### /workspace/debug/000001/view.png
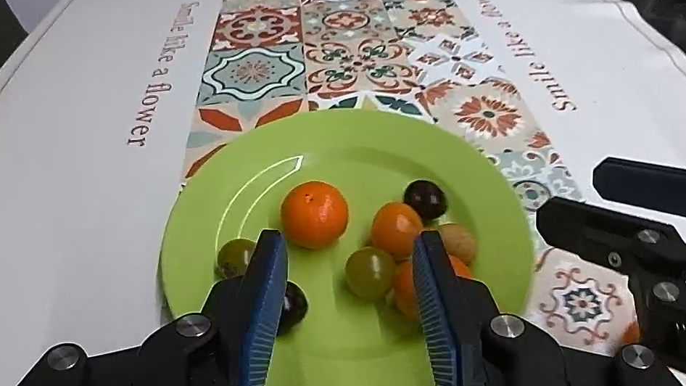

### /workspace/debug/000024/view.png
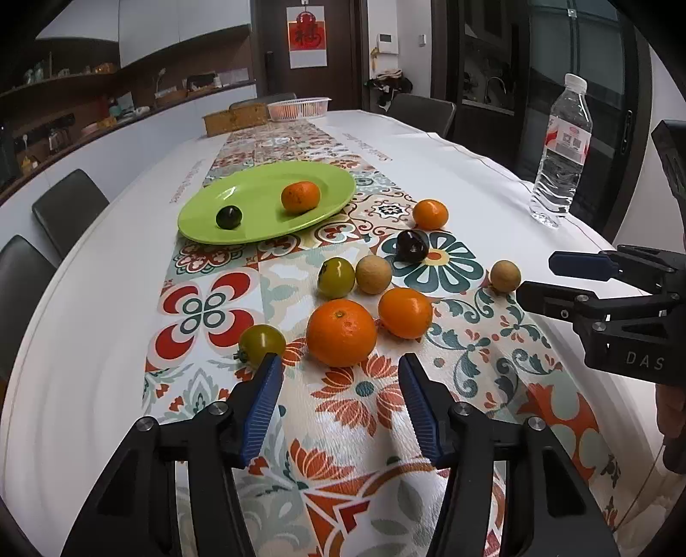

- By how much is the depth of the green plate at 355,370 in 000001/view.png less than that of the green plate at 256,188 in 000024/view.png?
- 13.7 centimeters.
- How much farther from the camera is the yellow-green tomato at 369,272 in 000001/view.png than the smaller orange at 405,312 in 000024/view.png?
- 7.6 centimeters.
